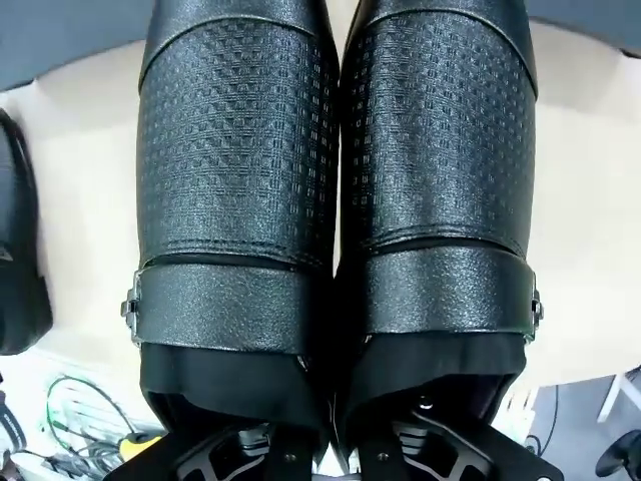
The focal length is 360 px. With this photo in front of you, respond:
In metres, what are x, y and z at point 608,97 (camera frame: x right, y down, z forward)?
(0.264, -0.138, 0.238)

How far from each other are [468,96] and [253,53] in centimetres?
6.0

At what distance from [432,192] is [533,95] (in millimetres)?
58

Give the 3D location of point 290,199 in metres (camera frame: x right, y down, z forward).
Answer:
(-0.008, -0.013, 0.094)

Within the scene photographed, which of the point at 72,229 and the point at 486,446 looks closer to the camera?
the point at 486,446

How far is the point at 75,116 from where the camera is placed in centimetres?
28.4

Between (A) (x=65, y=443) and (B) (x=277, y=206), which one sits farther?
(A) (x=65, y=443)

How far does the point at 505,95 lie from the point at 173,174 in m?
0.10

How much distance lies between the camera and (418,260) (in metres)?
0.09

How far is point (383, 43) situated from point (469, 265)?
68mm

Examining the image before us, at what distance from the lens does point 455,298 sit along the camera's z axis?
0.272ft

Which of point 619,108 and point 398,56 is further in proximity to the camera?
point 619,108

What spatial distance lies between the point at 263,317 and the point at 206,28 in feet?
0.27

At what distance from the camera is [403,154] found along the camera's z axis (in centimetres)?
9.2

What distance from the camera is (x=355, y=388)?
0.298 feet

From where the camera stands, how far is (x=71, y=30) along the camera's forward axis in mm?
201

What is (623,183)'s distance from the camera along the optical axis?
0.25 m

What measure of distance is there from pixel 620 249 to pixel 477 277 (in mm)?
314

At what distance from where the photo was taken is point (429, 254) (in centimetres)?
8.6

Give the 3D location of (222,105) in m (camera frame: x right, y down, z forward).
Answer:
(-0.026, -0.038, 0.089)

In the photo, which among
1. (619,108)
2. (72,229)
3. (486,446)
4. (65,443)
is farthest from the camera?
(65,443)

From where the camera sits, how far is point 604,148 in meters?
0.25

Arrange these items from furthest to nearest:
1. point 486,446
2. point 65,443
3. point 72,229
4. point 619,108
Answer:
point 65,443
point 72,229
point 619,108
point 486,446
